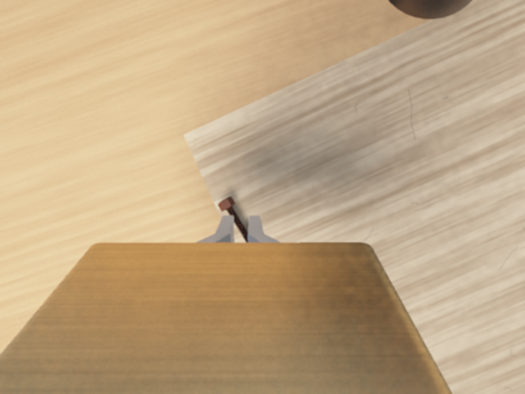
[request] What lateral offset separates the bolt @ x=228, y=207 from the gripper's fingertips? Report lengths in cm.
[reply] left 1.1 cm
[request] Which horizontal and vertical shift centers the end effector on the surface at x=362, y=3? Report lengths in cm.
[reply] right 7.9 cm / up 11.3 cm
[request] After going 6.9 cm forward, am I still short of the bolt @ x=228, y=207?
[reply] no
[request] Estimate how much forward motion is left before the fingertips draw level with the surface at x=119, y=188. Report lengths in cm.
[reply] 6.2 cm
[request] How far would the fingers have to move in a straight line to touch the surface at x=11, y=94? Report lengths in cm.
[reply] 19.6 cm
